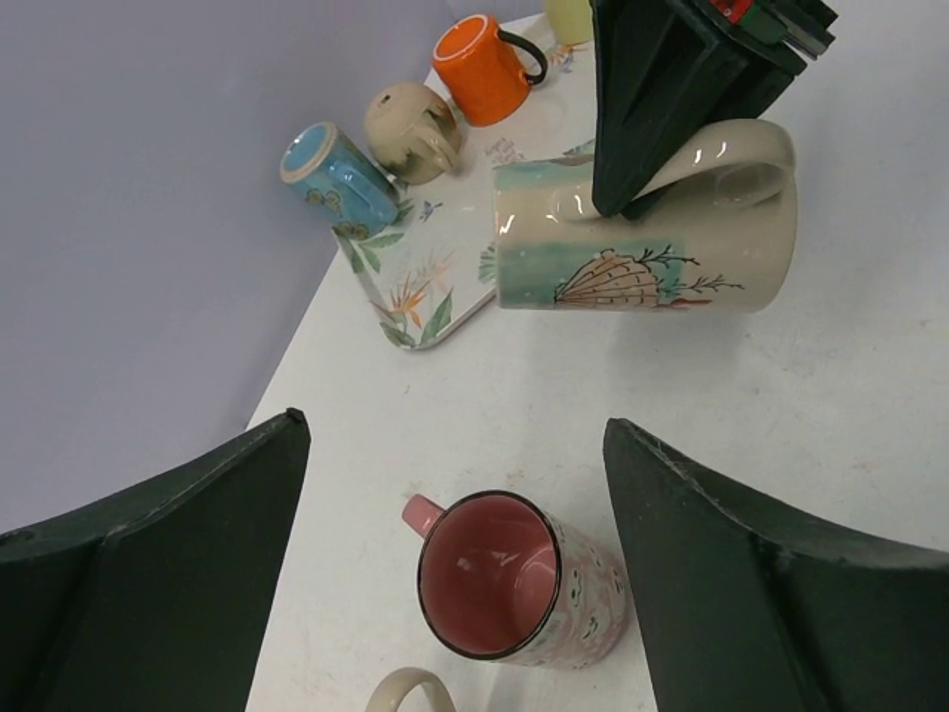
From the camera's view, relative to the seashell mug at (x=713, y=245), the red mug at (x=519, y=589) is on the left.
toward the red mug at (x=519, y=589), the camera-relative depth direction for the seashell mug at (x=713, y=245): farther
